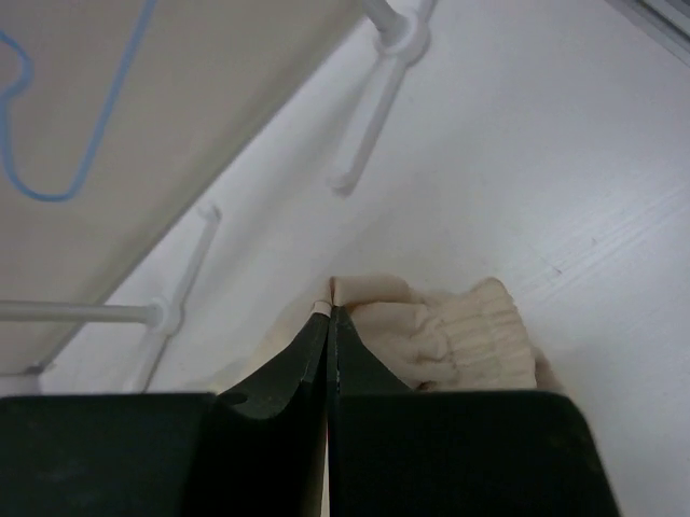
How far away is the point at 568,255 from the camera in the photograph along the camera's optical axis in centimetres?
37.2

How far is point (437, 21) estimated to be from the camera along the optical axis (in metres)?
0.474

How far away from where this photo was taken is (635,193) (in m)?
0.351

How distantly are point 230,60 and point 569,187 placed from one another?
0.412 metres

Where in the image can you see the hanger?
(46, 196)

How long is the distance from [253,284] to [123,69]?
293 mm

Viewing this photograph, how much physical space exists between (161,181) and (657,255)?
616mm

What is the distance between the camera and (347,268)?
492 mm

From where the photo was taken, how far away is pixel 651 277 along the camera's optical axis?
0.337 meters

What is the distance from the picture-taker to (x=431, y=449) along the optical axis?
0.031 metres

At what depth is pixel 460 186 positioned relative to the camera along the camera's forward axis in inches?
17.04

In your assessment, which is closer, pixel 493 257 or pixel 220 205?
pixel 493 257

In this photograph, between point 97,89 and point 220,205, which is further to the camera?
point 220,205

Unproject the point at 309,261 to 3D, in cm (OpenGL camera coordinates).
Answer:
(-4.5, 0.1, -52.3)

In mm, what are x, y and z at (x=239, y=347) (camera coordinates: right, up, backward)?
(-143, -114, -568)

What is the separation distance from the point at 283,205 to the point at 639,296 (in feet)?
1.321

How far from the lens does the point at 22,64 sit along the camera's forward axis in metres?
0.424

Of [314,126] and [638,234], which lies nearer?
[638,234]
